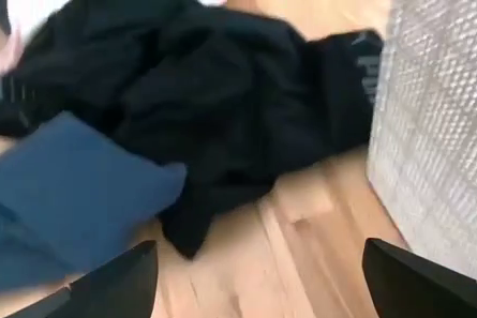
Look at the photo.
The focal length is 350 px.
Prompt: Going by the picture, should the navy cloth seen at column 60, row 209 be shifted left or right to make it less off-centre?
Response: right

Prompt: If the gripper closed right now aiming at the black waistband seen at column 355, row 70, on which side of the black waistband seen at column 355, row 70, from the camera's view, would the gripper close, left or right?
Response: left

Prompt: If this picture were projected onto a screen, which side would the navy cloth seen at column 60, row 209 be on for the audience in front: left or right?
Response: left

